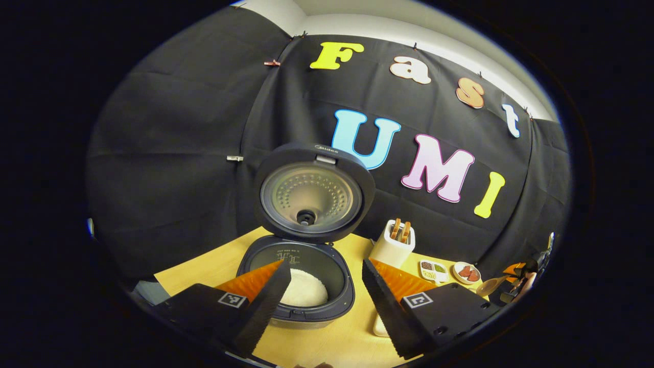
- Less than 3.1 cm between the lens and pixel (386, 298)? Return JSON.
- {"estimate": false}
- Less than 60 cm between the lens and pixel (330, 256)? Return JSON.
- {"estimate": true}
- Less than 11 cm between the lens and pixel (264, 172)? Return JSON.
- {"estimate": false}
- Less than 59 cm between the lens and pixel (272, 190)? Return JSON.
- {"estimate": true}
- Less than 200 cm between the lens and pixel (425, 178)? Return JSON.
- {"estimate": true}
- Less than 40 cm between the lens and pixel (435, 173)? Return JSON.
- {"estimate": false}
